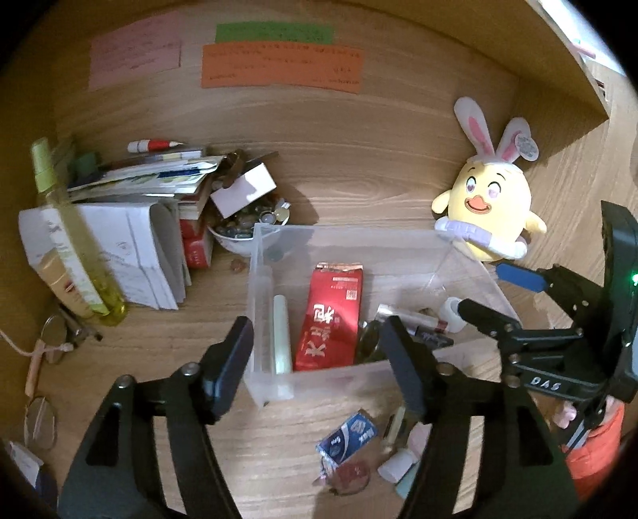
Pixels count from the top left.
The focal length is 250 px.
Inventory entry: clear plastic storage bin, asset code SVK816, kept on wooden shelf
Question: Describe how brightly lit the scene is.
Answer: Well lit, with soft shadows

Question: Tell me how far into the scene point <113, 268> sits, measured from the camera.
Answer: about 19.4 cm

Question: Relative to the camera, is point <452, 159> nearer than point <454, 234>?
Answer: no

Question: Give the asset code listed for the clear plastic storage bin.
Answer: The asset code listed for the bin is SVK816.

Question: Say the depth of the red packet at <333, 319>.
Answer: about 23.7 cm

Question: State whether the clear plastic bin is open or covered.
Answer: Open, with no lid on

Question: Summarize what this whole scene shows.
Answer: A cluttered wooden surface holds a clear plastic bin with a red box and several small items inside, with more odds and ends scattered in front of it. Papers, a bottle and a bowl of small objects sit to the left, while a yellow plush toy with bunny ears sits to the right. Black gripper fingers reach in from the bottom, another black robotic gripper is at the right, and paper notes are stuck on the back panel.

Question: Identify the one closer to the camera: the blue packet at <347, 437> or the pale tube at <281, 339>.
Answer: the blue packet

